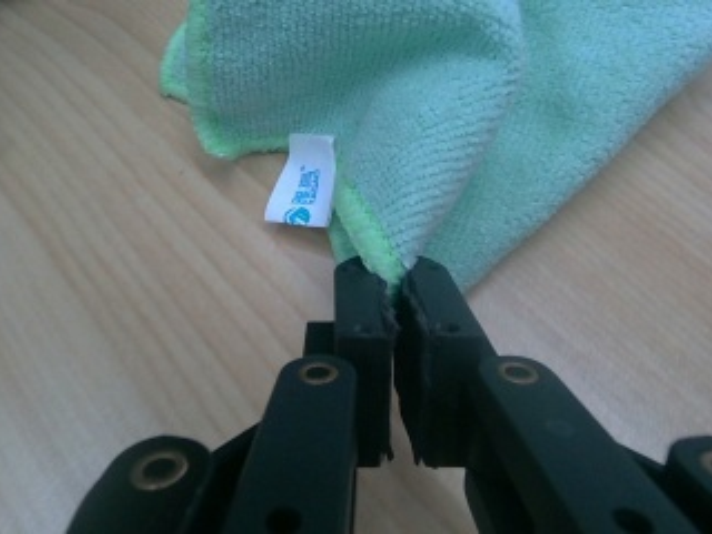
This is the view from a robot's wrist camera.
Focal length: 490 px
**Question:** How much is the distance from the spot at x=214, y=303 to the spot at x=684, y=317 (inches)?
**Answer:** 4.8 inches.

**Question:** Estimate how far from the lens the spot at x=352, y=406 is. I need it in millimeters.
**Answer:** 63 millimeters.

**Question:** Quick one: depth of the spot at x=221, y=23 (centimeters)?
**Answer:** 10.0 centimeters.

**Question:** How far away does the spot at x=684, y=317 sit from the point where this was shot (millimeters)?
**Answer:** 122 millimeters.

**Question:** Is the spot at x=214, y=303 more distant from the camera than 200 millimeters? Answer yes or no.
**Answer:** No.

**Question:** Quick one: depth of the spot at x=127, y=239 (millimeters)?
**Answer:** 150 millimeters.

